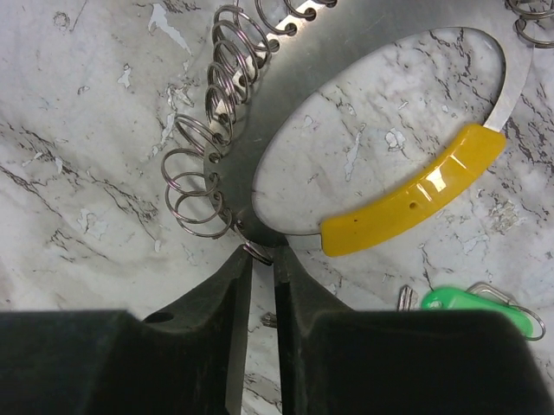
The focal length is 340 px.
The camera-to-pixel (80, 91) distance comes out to 137 mm.
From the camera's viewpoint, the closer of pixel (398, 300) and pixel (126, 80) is pixel (126, 80).
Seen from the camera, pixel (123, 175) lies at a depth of 147 mm.
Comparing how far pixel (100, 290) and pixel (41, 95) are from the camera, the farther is pixel (100, 290).
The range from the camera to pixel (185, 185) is 147 mm.
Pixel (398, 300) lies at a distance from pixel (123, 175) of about 136 mm.
